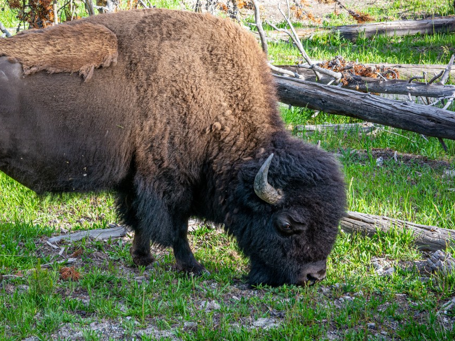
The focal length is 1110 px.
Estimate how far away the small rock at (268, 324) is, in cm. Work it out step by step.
Endpoints: (252, 322), (280, 324)
Physical size ~ 18.4 cm
Apparent size = sqrt((280 - 252)**2 + (324 - 322)**2) = 28 px
Depth = focal length * physical size / apparent size = 1110 * 18.4 / 28 = 729.4 cm
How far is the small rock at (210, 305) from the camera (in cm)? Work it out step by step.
Endpoints: (199, 306), (220, 305)
Physical size ~ 14.7 cm
Apparent size = sqrt((220 - 199)**2 + (306 - 305)**2) = 21 px
Depth = focal length * physical size / apparent size = 1110 * 14.7 / 21 = 777.0 cm
